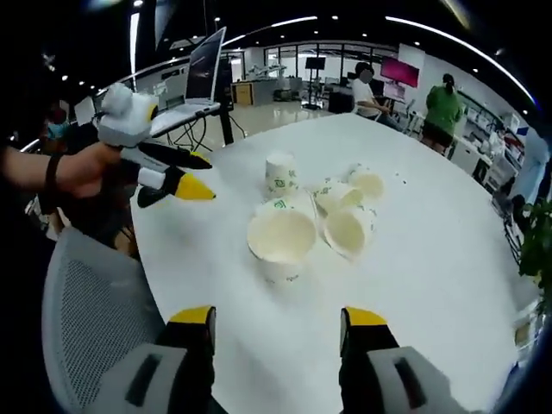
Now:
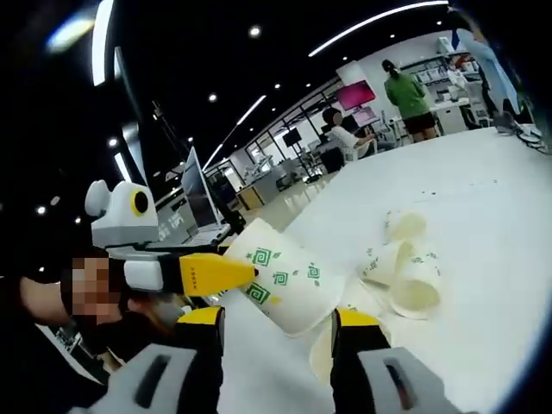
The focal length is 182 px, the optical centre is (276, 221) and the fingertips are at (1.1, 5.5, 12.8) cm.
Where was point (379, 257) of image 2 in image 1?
[333, 188]
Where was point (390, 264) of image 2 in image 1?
[338, 196]
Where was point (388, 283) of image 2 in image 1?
[328, 211]
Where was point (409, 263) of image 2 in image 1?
[353, 205]
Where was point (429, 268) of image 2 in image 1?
[366, 219]
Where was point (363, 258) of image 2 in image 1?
[319, 182]
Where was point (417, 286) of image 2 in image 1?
[350, 221]
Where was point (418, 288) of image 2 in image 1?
[350, 224]
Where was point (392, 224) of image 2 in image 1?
[356, 174]
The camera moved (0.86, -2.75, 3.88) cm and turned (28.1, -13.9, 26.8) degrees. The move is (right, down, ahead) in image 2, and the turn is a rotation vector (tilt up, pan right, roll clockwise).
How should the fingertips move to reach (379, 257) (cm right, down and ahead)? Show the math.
Match in image 1: (333, 188)
Lens distortion: too large to triangulate
Depth by eye ≈ 22.8 cm
Right of the camera ≈ 14.8 cm
Down from the camera ≈ 5.2 cm
Offset = (right, down, depth) − fingertips = (14.8, 5.2, 22.8) − (1.1, 5.5, 12.8) = (13.7, -0.3, 10.0) cm
Is that point where the fingertips would close? no
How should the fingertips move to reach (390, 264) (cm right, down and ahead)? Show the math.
Match in image 1: (338, 196)
Lens distortion: too large to triangulate
Depth by eye ≈ 20.7 cm
Right of the camera ≈ 15.4 cm
Down from the camera ≈ 5.8 cm
Offset = (right, down, depth) − fingertips = (15.4, 5.8, 20.7) − (1.1, 5.5, 12.8) = (14.3, 0.3, 7.9) cm
Is that point where the fingertips would close? no
